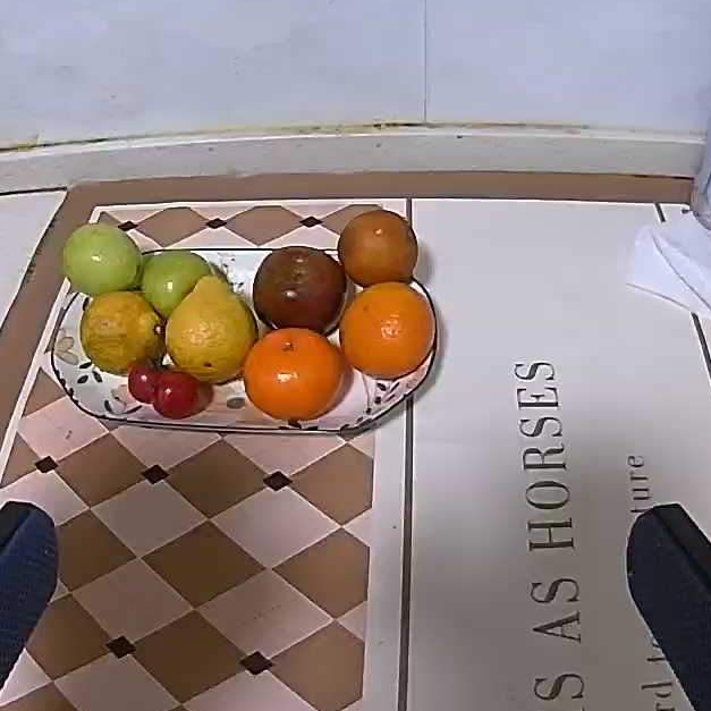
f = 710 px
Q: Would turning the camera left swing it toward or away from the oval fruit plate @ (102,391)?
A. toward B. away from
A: A. toward
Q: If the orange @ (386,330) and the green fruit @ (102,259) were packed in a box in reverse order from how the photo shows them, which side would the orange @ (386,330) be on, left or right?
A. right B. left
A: B. left
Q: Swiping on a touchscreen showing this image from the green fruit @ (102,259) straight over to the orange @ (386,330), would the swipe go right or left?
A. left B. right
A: B. right
